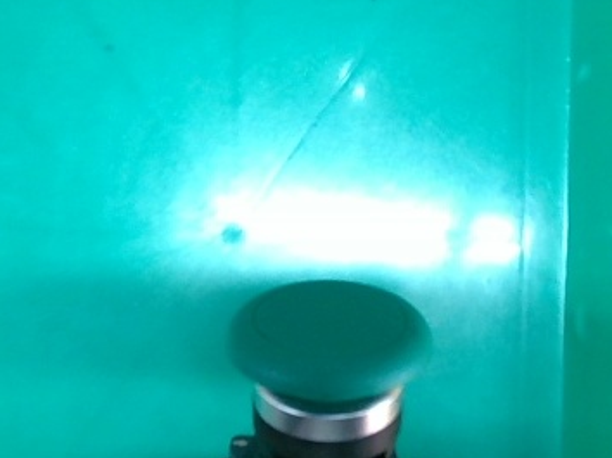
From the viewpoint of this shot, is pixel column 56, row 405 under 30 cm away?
yes

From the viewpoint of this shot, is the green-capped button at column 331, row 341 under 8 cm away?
no

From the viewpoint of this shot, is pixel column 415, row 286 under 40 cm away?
yes

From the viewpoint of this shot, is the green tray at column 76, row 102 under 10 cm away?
no

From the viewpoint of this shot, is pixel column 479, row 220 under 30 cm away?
yes

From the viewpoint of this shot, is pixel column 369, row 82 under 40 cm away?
yes

